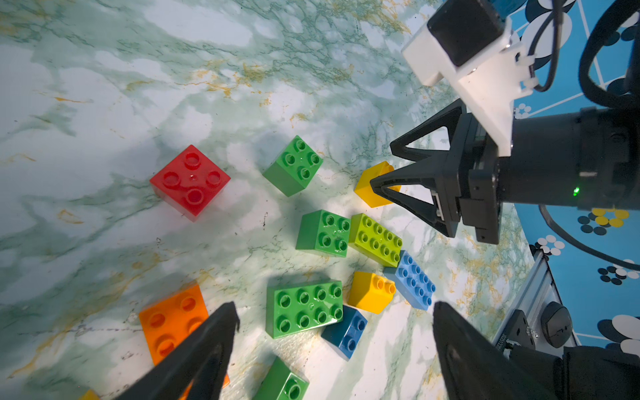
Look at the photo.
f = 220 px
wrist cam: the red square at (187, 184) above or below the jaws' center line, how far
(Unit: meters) up by 0.027 metres
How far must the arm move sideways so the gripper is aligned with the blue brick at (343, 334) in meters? right by 0.011 metres
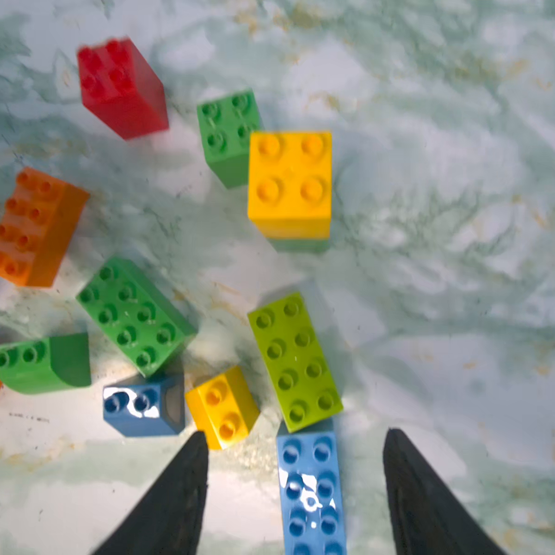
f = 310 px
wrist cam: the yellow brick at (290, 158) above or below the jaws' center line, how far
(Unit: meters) up by 0.071 metres
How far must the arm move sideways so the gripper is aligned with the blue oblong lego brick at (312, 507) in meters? right by 0.011 metres
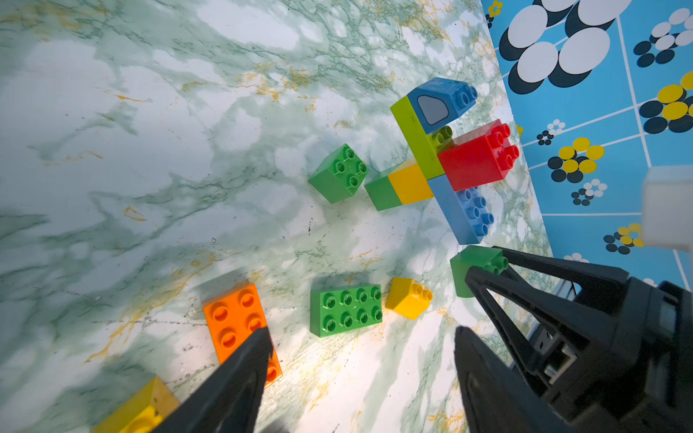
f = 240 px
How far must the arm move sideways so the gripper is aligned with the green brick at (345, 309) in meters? left by 0.010 metres
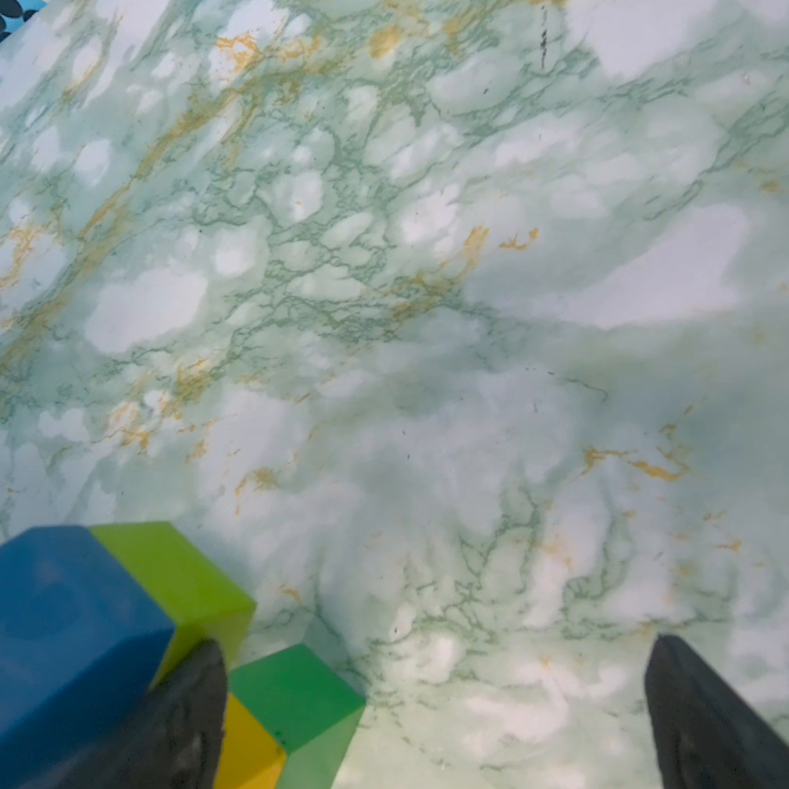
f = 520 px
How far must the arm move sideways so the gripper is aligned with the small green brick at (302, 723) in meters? left by 0.034 metres
